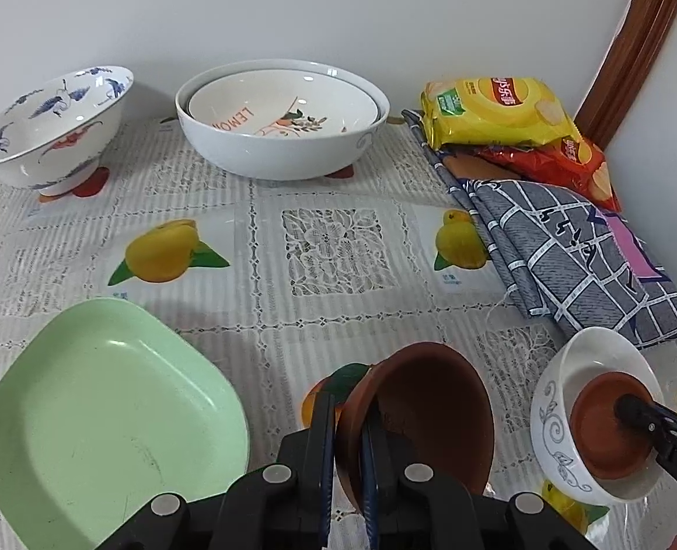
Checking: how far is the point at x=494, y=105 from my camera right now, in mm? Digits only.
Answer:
349
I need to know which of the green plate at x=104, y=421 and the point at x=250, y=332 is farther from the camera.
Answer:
point at x=250, y=332
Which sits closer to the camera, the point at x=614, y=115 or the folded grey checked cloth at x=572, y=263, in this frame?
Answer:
folded grey checked cloth at x=572, y=263
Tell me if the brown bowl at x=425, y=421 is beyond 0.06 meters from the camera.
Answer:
Yes.
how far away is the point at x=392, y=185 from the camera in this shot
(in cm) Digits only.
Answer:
34.4
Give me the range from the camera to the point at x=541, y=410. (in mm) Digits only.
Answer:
177
